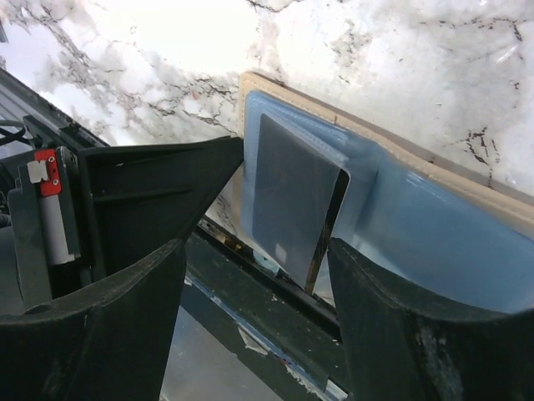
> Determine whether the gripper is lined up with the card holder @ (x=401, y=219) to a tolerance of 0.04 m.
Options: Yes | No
No
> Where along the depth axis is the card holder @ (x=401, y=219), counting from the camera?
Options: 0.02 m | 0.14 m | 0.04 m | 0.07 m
0.14 m
